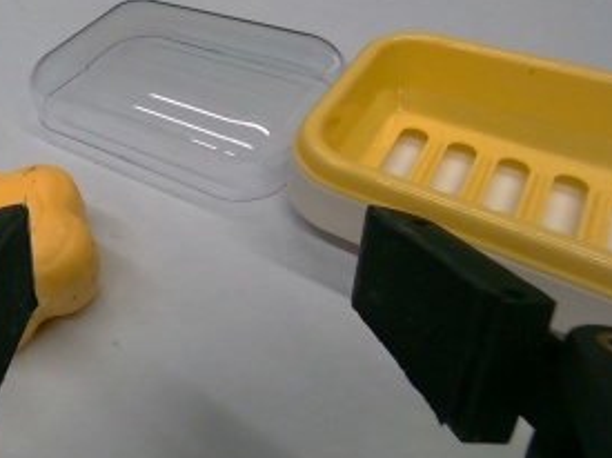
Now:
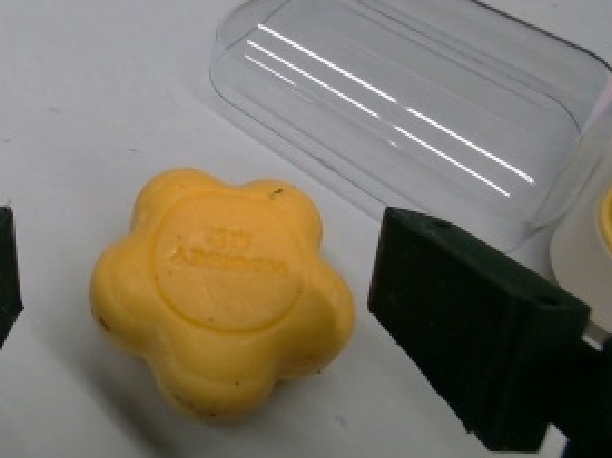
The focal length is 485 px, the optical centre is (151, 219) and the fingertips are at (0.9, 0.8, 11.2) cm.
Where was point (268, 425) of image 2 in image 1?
[50, 357]
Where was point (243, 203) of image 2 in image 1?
[4, 182]
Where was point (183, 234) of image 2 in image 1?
out of view
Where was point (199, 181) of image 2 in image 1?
out of view
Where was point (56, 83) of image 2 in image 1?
out of view
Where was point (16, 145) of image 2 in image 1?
out of view
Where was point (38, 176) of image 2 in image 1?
out of view
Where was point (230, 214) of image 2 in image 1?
out of view
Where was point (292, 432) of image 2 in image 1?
[73, 360]
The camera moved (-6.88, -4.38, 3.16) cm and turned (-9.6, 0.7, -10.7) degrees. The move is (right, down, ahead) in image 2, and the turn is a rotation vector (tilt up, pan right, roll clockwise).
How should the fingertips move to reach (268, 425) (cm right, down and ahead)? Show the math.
Same point in image 1: (50, 357)
Lens distortion: small
Without the rotation = (50, 357) rotated by (9.6, -0.7, 10.7) degrees = (31, 252)
Parallax in x = 31 − 268 = -237 px
Pixels from centre = 31 − 151 = -120 px
Depth = (focal length × move right − pixels from centre × move ahead) / parallax = (485 × (-6.88) − (-120) × 3.16) / (-237) = (-3336.8 − (-379.2)) / (-237) = -2957.6 / (-237) = 12.5 cm
Right of the camera = (x − centre x) × depth / focal length = (268 − 151) × 12.5 / 485 = 3.0 cm
Down from the camera = (y − centre y) × depth / focal length = (425 − 219) × 12.5 / 485 = 5.3 cm
Offset = (right, down, depth) − fingertips = (3.0, 5.3, 12.5) − (0.9, 0.8, 11.2) = (2.1, 4.5, 1.3) cm
If I closed now, would that point be between the fingertips? no
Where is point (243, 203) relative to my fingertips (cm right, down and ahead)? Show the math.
Same point in image 1: (4, 182)
Lens distortion: small
Without the rotation = (4, 182) rotated by (9.6, -0.7, 10.7) degrees = (10, 70)
Parallax in x = 10 − 243 = -233 px
Pixels from centre = 10 − 151 = -141 px
Depth = (focal length × move right − pixels from centre × move ahead) / parallax = (485 × (-6.88) − (-141) × 3.16) / (-233) = (-3336.8 − (-445.56)) / (-233) = -2891.24 / (-233) = 12.4 cm
Right of the camera = (x − centre x) × depth / focal length = (243 − 151) × 12.4 / 485 = 2.4 cm
Down from the camera = (y − centre y) × depth / focal length = (203 − 219) × 12.4 / 485 = -0.4 cm
Offset = (right, down, depth) − fingertips = (2.4, -0.4, 12.4) − (0.9, 0.8, 11.2) = (1.5, -1.2, 1.2) cm
If I closed now, would that point be between the fingertips? maybe
